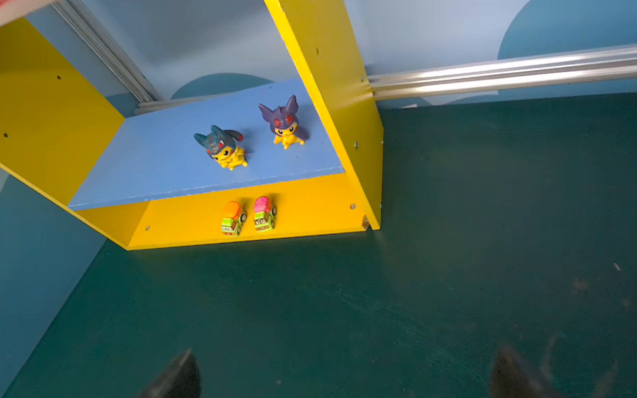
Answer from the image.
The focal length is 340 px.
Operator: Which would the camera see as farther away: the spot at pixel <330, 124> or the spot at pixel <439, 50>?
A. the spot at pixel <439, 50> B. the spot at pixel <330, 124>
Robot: A
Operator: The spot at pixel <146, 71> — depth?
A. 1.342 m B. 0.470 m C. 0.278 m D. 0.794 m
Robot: D
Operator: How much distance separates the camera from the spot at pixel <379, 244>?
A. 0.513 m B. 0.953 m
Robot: A
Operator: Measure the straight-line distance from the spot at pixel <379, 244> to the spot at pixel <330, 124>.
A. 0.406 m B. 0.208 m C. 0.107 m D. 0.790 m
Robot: B
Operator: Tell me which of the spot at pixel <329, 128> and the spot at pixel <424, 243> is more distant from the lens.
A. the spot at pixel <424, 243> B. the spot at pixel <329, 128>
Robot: A
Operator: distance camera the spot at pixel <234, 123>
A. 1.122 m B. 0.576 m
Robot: B
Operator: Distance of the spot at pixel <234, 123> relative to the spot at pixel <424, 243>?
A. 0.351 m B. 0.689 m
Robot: A
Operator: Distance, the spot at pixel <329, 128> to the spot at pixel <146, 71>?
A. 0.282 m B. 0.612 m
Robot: B
